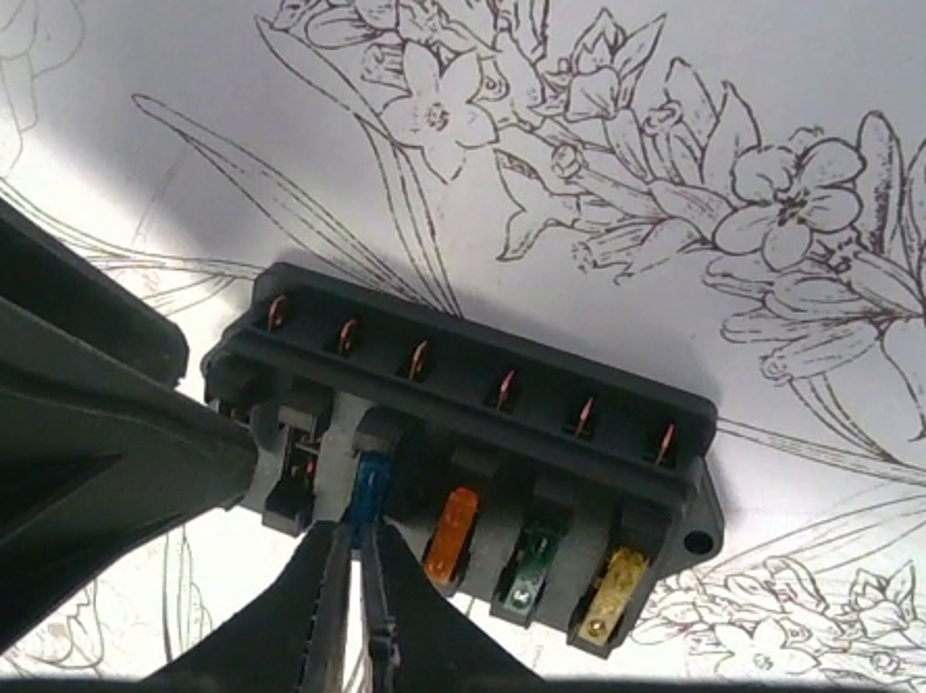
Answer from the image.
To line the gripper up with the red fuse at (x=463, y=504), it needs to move 2 centimeters right.
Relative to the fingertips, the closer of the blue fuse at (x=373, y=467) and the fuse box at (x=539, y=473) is the blue fuse.
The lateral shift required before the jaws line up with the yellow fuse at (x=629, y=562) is 5 centimeters right.
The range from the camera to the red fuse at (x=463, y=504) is 14 centimeters.
